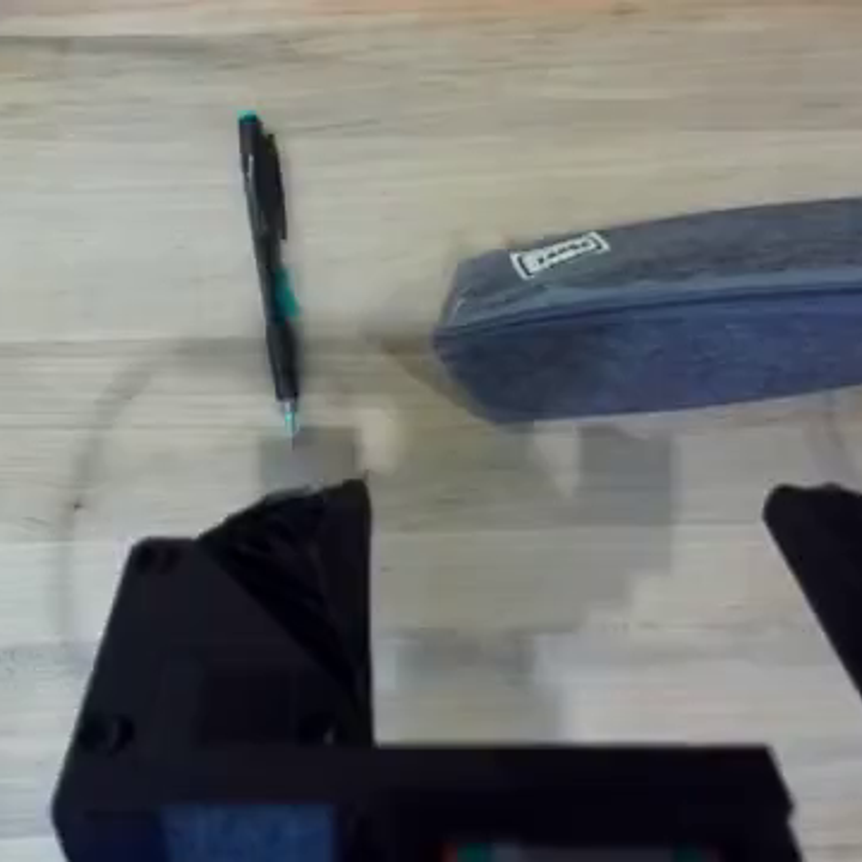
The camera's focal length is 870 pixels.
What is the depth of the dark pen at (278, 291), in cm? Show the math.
Actual span ≈ 14.3 cm
Endpoints: (253, 112), (298, 430)
Apparent span = √((298 − 253)² + (430 − 112)²) = 321 px
Distance = focal length × actual span ÷ apparent span = 870 × 14.3 ÷ 321 = 38.8 cm
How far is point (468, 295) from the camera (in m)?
0.354
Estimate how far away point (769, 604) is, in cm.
41.1
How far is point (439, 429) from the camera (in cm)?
40.4
